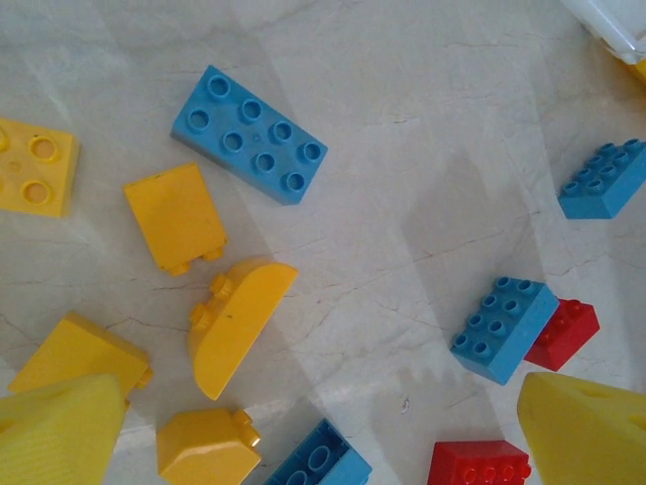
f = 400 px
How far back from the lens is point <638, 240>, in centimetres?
32.1 centimetres.
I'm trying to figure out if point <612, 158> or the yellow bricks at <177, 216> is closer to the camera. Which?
The yellow bricks at <177, 216>.
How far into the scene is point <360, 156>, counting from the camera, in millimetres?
216 millimetres.
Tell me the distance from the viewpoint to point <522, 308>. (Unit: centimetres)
23.2 centimetres.
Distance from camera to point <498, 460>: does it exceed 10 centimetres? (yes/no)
Yes.
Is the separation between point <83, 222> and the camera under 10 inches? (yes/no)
Yes.
